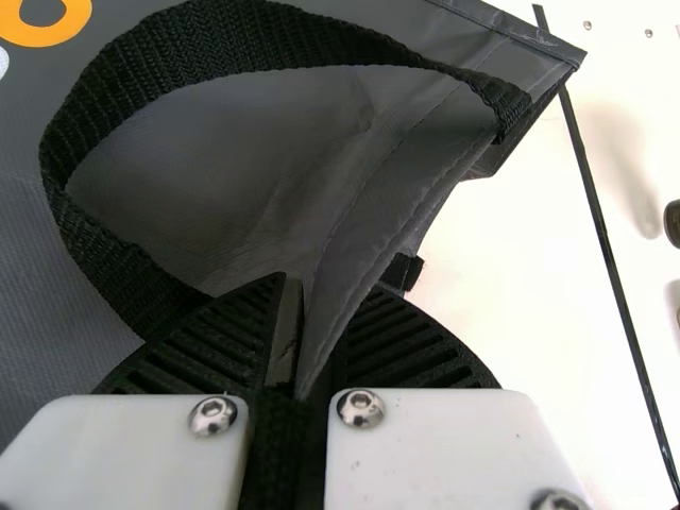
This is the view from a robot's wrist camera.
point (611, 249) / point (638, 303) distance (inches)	3
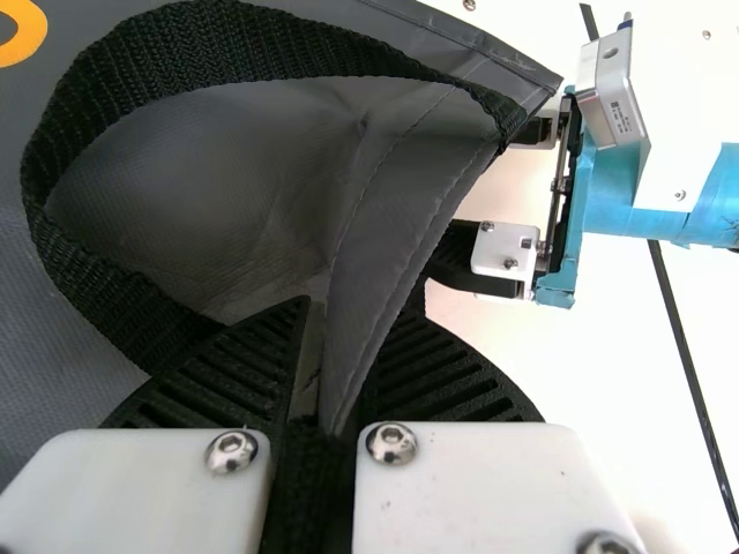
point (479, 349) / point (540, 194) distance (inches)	6
